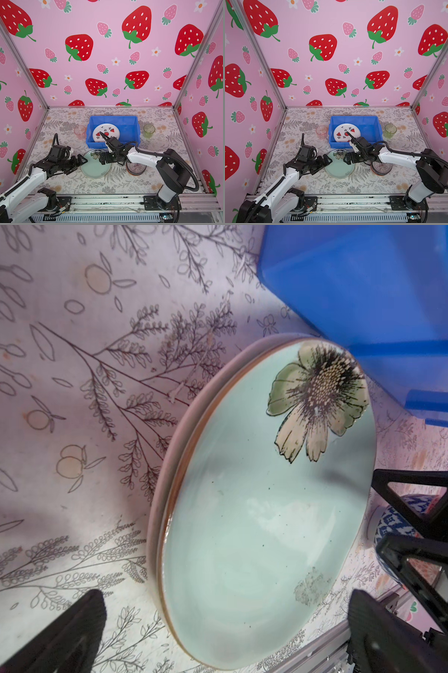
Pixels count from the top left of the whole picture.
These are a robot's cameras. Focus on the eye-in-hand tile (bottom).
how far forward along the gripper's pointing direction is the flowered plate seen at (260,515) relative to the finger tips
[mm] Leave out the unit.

68

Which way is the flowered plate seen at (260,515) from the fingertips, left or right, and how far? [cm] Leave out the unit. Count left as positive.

-2.2

